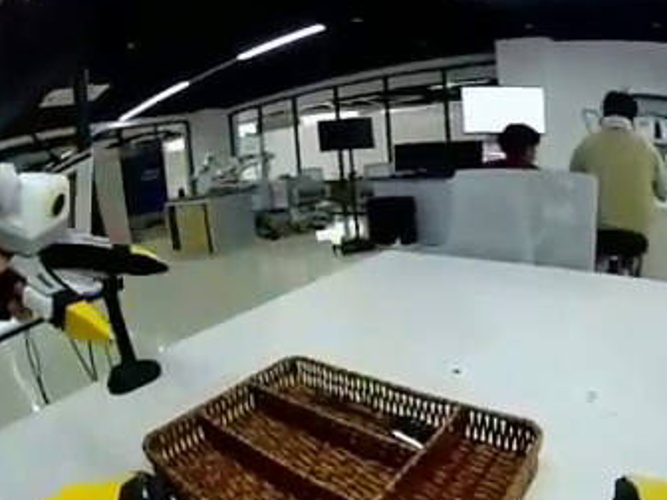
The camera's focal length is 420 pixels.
Say whether the spot at pixel (582, 485) sits closer to the lens than the spot at pixel (614, 173) does. Return a boolean.
True
Say whether the spot at pixel (36, 399) sits closer to the lens than the spot at pixel (58, 125) does. Return a boolean.
True
Say whether the spot at pixel (646, 235) sits closer to the lens than the spot at pixel (497, 56) does. Return a boolean.
True
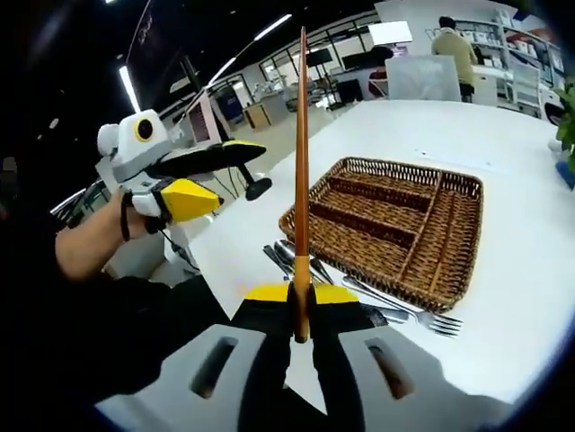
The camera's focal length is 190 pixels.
Say whether the spot at pixel (265, 127) sits closer to the lens than the utensils located at (359, 289) does. Return a boolean.
False
Say whether the wicker tray located at (449, 278) sits closer to the lens than the spot at pixel (424, 329) does. Return a boolean.
False
Say whether the spot at pixel (403, 262) sits closer to the lens than the spot at pixel (287, 66) does. Return a boolean.
True
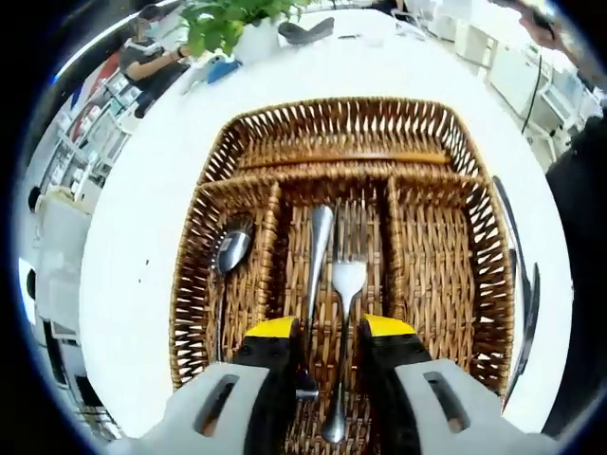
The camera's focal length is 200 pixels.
Say whether the fork located at (345, 313) sits closer to the lens than the spoon located at (230, 252) does. Return a boolean.
True
Say whether the spot at pixel (427, 122) sits closer to the lens than the spot at pixel (398, 262) does. Return a boolean.
False
Say whether the spot at pixel (321, 136) sits closer to the lens than the spot at pixel (400, 337) does. Return a boolean.
False
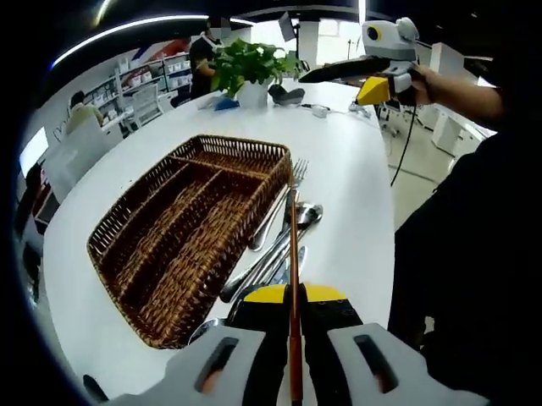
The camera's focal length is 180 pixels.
Say whether the spot at pixel (366, 95) sits closer to the lens than the spot at pixel (247, 205) does. Return a boolean.
True
Say whether the spot at pixel (315, 310) sits closer to the lens than the spot at pixel (395, 105) does. Return a boolean.
True
Say whether the spot at pixel (262, 135) sits closer to the lens than the spot at pixel (411, 145) does. Return a boolean.
True
